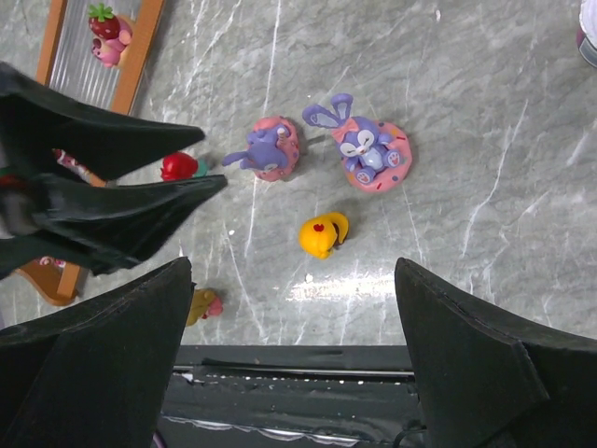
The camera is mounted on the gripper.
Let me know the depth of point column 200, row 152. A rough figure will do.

43 centimeters

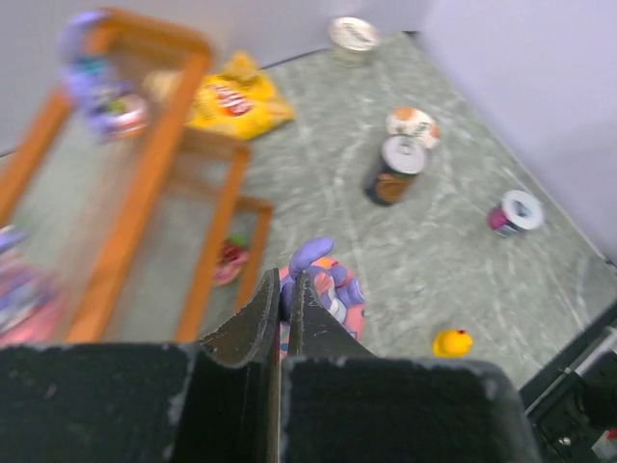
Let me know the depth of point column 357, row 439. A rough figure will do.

3 centimeters

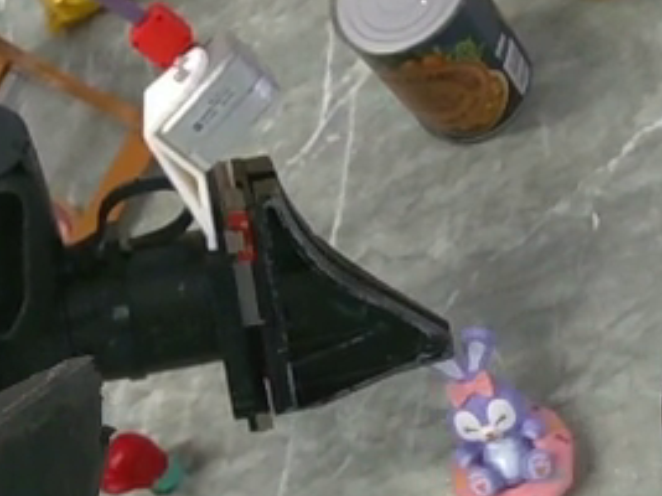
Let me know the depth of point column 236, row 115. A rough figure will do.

36 centimeters

